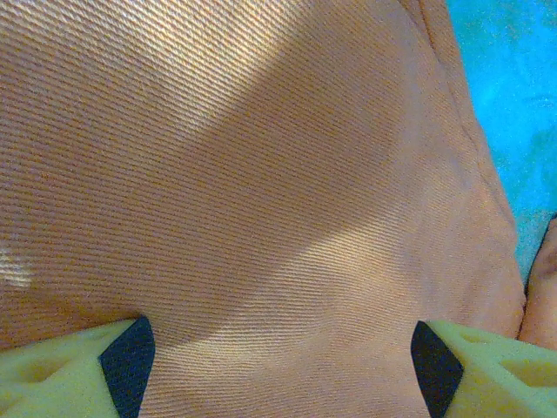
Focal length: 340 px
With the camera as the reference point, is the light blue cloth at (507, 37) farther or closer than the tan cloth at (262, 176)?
farther
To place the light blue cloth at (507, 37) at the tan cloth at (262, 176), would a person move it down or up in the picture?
down
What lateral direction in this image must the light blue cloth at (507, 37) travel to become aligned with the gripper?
left
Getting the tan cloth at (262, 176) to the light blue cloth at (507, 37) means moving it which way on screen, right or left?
right
